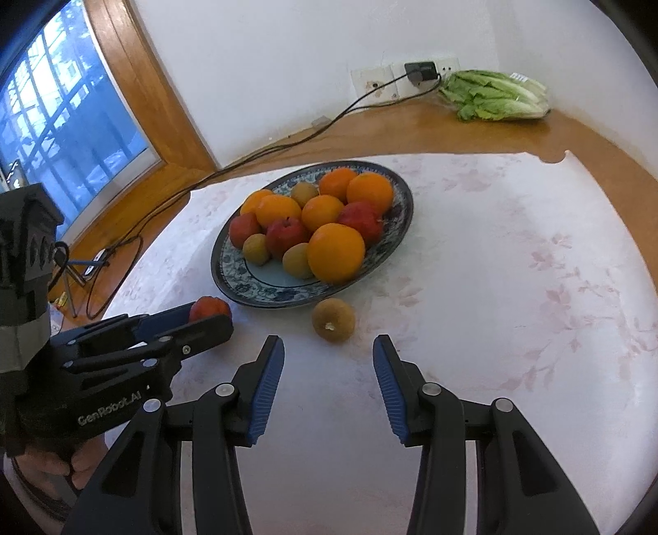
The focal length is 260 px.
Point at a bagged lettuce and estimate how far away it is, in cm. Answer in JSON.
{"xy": [494, 96], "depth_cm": 26.5}
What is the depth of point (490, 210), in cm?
16.8
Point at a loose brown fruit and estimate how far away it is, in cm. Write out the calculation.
Location: (332, 319)
Endpoints: (314, 307), (352, 333)
Span in the image = sqrt((352 - 314)^2 + (333 - 307)^2) = 46 px
Physical span ≈ 2.5 cm
Distance from the camera = focal length * physical span / span in the image = 260 * 2.5 / 46 = 14.1 cm
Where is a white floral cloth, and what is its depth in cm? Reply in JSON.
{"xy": [494, 288], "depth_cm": 13.1}
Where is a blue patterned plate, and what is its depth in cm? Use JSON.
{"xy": [262, 294], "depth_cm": 17.4}
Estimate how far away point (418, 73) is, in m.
0.349
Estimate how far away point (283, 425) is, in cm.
12.2
